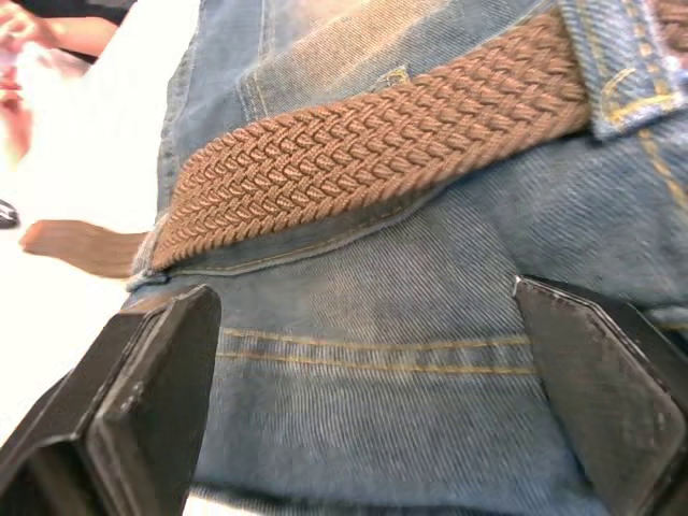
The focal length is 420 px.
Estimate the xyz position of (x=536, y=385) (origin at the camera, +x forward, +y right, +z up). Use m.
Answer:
(0.088, 0.041, -0.028)

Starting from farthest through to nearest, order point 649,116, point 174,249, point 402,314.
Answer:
point 174,249, point 402,314, point 649,116

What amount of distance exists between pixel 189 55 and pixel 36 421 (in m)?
0.253

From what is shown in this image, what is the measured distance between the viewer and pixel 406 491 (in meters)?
0.089

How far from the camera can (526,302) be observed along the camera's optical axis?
92mm

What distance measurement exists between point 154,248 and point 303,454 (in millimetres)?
95

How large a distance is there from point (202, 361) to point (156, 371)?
1.8 cm

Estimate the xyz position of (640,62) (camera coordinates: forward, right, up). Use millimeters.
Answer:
(79, 57, 36)

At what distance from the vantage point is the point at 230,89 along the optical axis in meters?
0.204

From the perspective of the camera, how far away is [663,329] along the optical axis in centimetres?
7.4

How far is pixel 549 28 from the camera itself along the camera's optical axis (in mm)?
94

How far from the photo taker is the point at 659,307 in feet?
0.247

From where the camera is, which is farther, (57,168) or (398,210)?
(57,168)

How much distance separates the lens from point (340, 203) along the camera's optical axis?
0.114 metres

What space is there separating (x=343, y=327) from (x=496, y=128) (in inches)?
2.44

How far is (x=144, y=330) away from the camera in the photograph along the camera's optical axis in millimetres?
70

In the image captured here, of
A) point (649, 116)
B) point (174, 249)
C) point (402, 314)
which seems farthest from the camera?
point (174, 249)

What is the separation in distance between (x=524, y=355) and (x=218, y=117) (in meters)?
0.173

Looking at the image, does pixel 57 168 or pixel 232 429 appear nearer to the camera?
pixel 232 429

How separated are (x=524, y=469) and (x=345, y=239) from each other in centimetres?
7.2

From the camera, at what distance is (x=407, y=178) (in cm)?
10.5

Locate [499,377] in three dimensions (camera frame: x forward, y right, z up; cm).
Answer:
(9.1, 3.4, -2.7)
